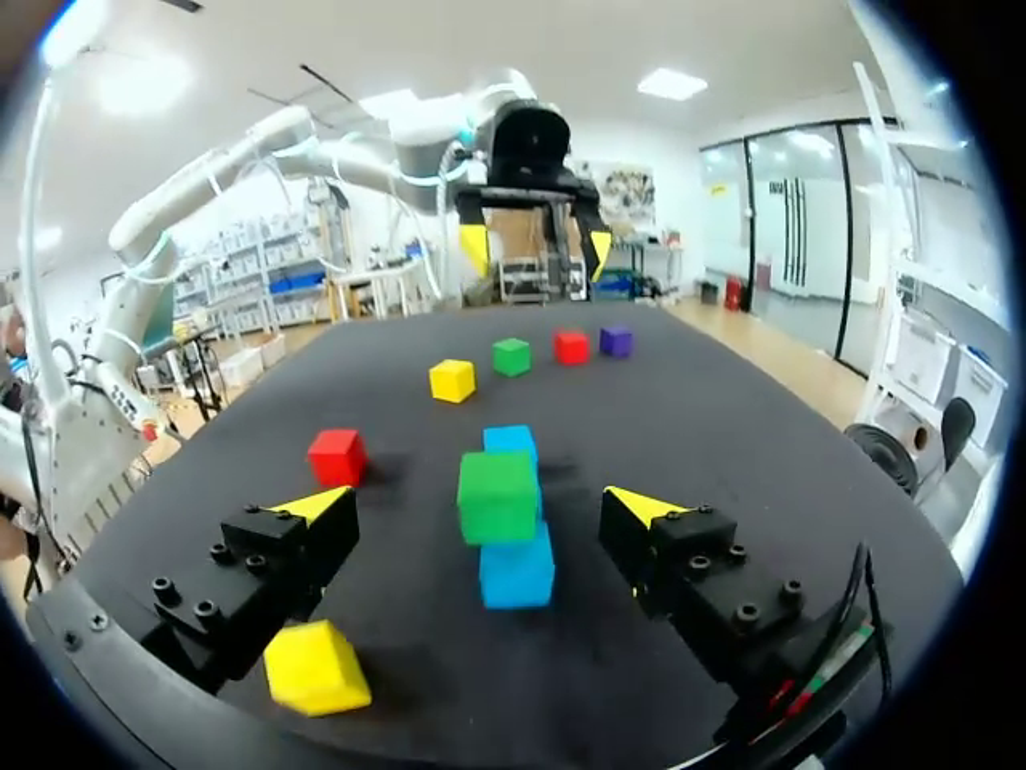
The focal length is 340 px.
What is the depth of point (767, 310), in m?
3.212
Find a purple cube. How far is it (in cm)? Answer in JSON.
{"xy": [614, 340], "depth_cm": 39.0}
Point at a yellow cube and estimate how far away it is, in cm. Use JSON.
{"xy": [454, 376], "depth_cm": 31.0}
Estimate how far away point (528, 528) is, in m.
0.129
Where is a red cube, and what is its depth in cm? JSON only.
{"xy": [337, 456], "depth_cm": 20.0}
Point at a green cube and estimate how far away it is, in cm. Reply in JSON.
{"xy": [497, 496], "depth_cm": 12.3}
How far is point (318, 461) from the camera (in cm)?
20.1
